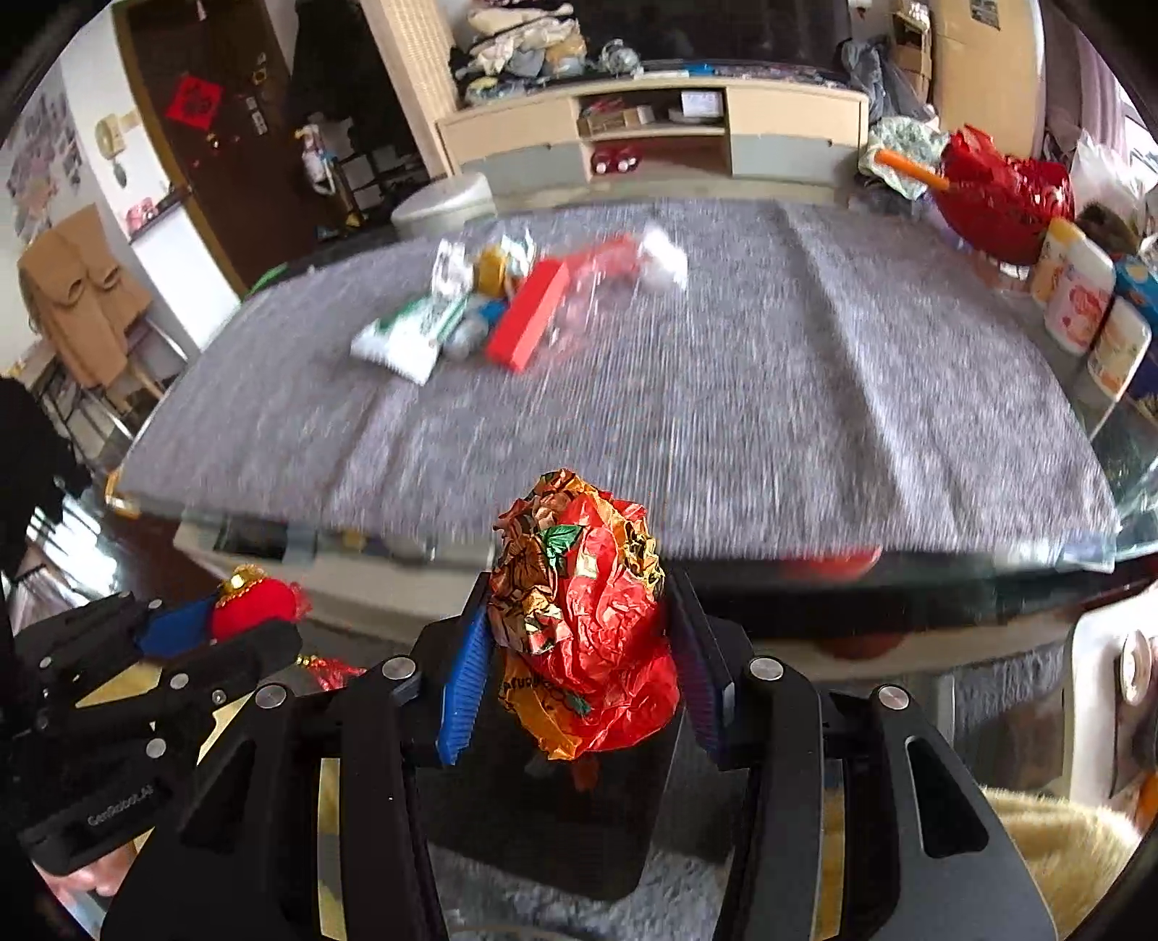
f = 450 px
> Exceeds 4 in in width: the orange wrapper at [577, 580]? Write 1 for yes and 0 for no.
0
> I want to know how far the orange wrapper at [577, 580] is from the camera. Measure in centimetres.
9.8
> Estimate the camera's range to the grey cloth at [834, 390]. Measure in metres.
0.219
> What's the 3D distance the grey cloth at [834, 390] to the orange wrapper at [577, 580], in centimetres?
20.2
